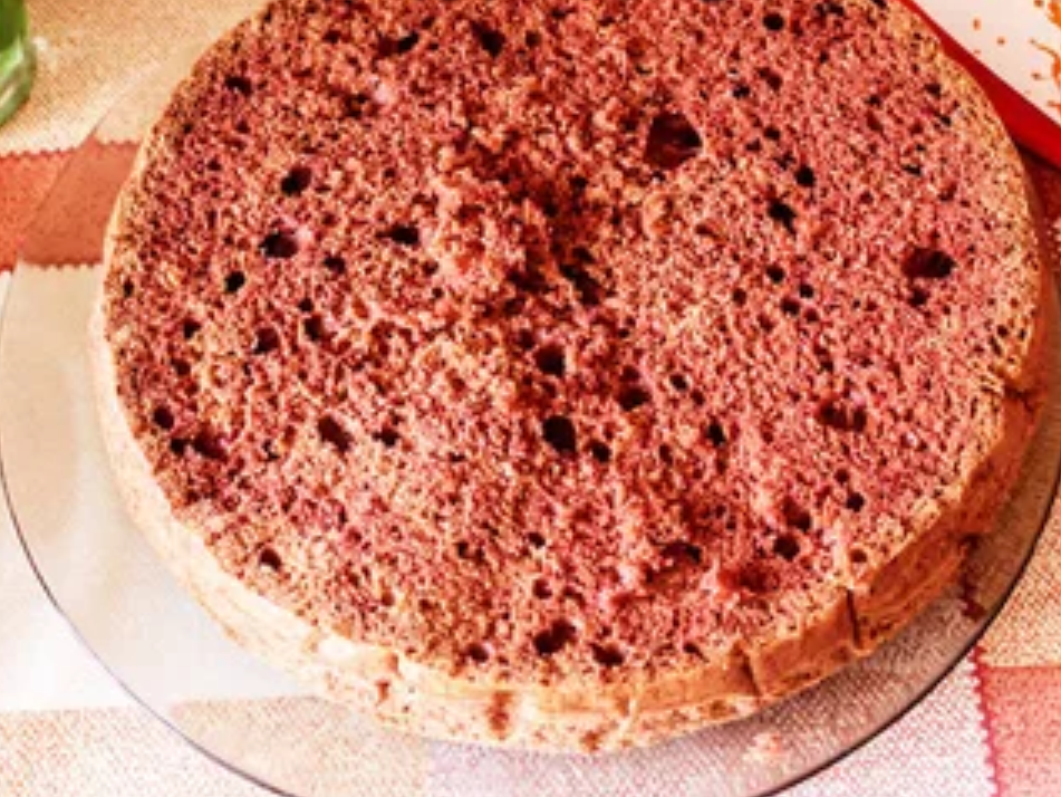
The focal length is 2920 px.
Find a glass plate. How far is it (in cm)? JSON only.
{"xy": [346, 738], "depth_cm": 72.4}
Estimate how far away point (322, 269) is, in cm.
75.6
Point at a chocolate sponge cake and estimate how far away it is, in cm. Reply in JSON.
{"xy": [574, 326], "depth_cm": 74.1}
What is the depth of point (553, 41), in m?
0.80
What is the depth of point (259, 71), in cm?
79.4
